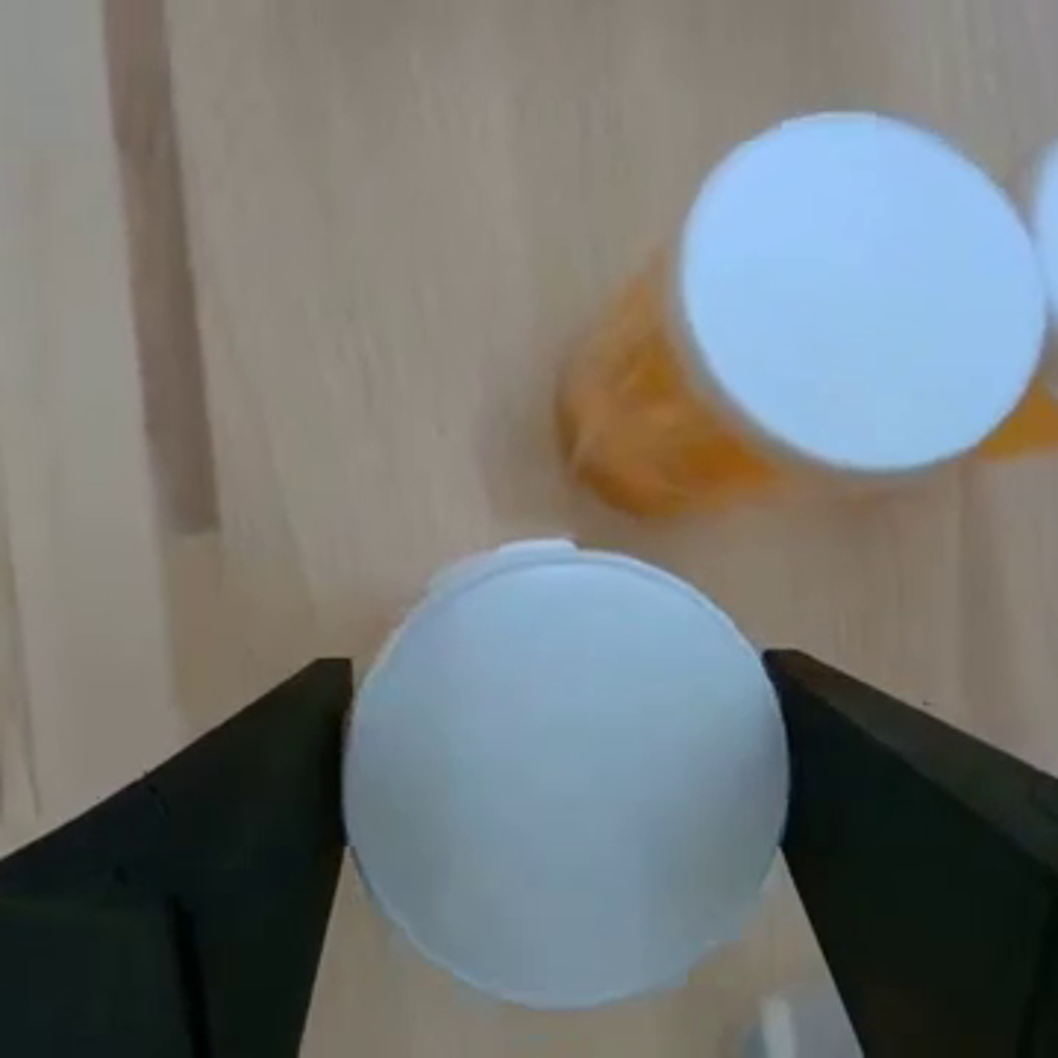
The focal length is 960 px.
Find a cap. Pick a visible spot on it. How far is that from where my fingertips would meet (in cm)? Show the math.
Where the fingertips would meet: at (556, 700), depth: about 10.9 cm
Cap: at (565, 733), depth: about 8.8 cm
Ahead = object depth - fingertip depth = 8.8 - 10.9 = -2.1 cm
Right of the fingertips: about -0.1 cm
Down from the fingertips: about -0.1 cm
Distance = sqrt(ahead^2 + right^2 + down^2) = sqrt((-2.1)^2 + (-0.1)^2 + (-0.1)^2) = 2.1 cm
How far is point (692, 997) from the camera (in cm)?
17.0
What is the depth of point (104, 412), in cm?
30.2
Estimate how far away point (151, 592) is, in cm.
30.0
